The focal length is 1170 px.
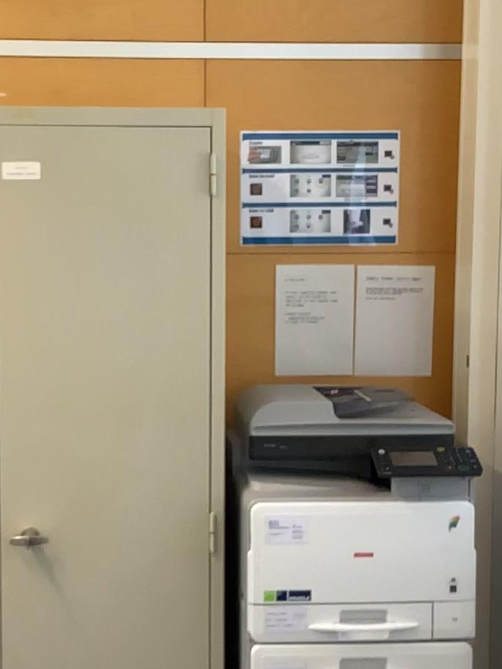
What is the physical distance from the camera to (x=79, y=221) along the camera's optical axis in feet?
8.30

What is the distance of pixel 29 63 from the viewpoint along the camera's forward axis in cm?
298

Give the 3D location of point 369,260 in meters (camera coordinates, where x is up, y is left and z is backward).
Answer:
(0.20, -0.31, -3.13)

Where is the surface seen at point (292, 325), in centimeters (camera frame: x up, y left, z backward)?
(2, -11, -312)

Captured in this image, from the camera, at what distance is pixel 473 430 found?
3047mm

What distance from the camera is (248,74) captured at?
306 cm

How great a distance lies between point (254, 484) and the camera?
2564mm

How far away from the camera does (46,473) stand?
2569 millimetres

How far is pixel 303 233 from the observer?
3.10m

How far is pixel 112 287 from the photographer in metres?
2.55

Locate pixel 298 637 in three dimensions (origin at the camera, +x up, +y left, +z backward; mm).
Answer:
(-659, -102, -2546)

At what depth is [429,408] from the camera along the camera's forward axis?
313 cm
